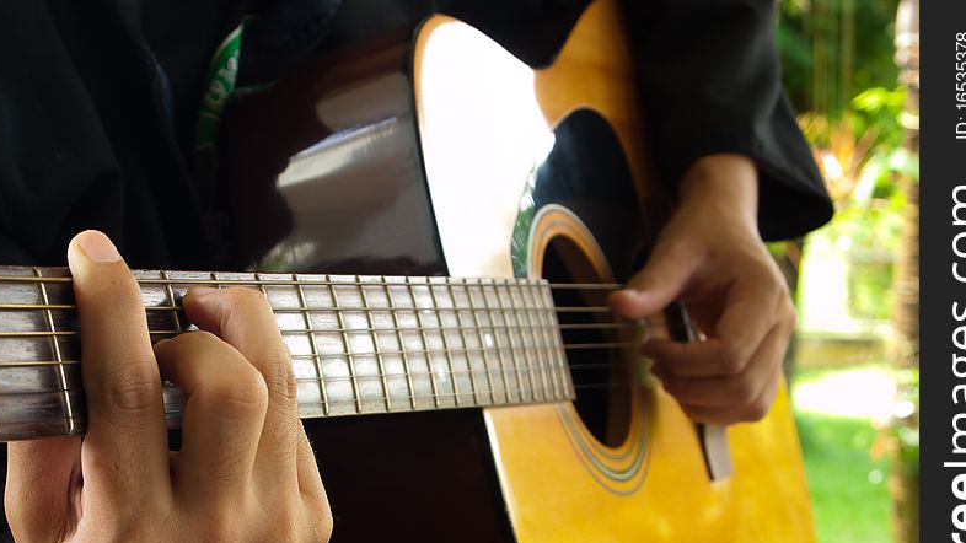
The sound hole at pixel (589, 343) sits 0.705 meters from the camera.
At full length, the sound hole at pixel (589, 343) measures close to 0.099 meters.
